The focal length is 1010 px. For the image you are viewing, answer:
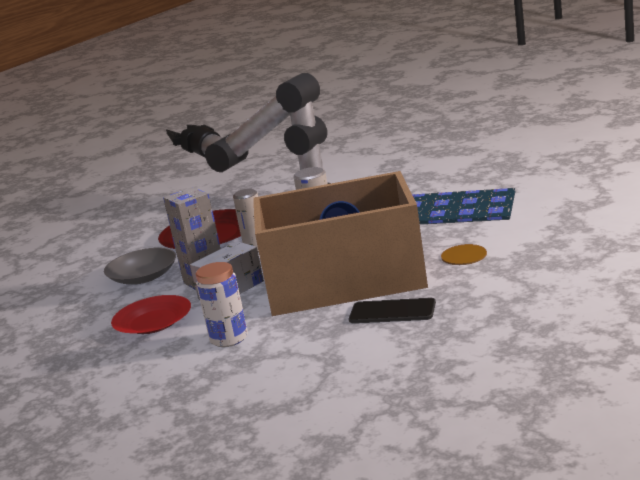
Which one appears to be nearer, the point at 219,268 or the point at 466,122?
the point at 219,268

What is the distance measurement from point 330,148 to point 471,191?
0.61 meters

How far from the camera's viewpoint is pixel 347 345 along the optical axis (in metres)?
1.75

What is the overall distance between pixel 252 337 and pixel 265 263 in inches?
5.44

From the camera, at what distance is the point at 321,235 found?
1849 millimetres

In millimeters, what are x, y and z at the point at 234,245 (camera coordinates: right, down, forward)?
(-174, 11, 2051)

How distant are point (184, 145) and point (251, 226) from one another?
1.384 ft

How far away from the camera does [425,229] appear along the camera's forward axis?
216.7 cm

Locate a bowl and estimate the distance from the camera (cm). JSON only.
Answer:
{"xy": [140, 266], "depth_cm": 222.3}

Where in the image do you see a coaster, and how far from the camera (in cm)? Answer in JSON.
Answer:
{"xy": [464, 254], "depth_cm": 200.7}

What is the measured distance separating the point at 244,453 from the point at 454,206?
3.054 ft

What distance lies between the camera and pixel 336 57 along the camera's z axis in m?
3.85

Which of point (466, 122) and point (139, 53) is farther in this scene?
point (139, 53)

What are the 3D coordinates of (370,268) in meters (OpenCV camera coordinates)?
(0.094, 0.053, 1.882)

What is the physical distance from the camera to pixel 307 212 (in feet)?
6.66

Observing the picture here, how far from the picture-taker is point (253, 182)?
2.65 m

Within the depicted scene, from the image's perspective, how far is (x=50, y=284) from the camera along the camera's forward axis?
7.311 feet

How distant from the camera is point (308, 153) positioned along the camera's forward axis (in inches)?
92.78

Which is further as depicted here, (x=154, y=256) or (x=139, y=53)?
(x=139, y=53)
